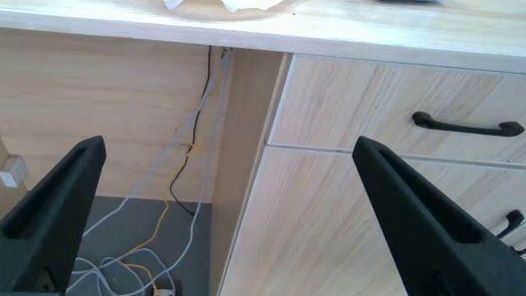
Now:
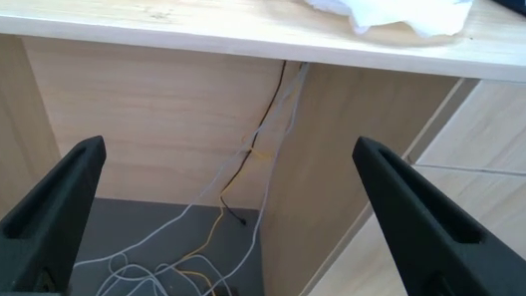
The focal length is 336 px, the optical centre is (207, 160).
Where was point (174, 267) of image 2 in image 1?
[120, 260]
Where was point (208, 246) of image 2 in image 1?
[155, 239]
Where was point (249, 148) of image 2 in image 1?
[190, 141]
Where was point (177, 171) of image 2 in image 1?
[124, 165]
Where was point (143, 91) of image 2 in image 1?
[76, 83]
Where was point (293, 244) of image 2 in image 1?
[220, 235]
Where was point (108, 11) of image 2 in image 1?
out of view
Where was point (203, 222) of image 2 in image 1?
[149, 216]
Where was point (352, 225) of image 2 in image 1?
[241, 211]
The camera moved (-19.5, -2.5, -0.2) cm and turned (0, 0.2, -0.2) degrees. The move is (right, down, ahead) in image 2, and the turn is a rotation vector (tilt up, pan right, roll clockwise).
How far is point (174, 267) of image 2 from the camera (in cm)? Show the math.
Match in image 1: (120, 260)
Lens distortion: small
Corrected for the turn = (120, 260) rotated by (0, -0.2, 0.2) degrees = (118, 260)
Shift in x = 118 - 174 = -56 px
Pixels from centre = 118 - 207 = -89 px
Depth = (focal length · move right - pixels from centre · move ahead) / shift = (336 · (-19.5) - (-89) · (-0.2)) / (-56) = (-6552 - 17.8) / (-56) = -6569.8 / (-56) = 117.3 cm
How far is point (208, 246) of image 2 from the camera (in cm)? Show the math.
Match in image 1: (155, 239)
Lens distortion: small
Corrected for the turn = (155, 239) rotated by (0, -0.2, 0.2) degrees = (154, 239)
Shift in x = 154 - 208 = -54 px
Pixels from centre = 154 - 207 = -53 px
Depth = (focal length · move right - pixels from centre · move ahead) / shift = (336 · (-19.5) - (-53) · (-0.2)) / (-54) = (-6552 - 10.6) / (-54) = -6562.6 / (-54) = 121.5 cm
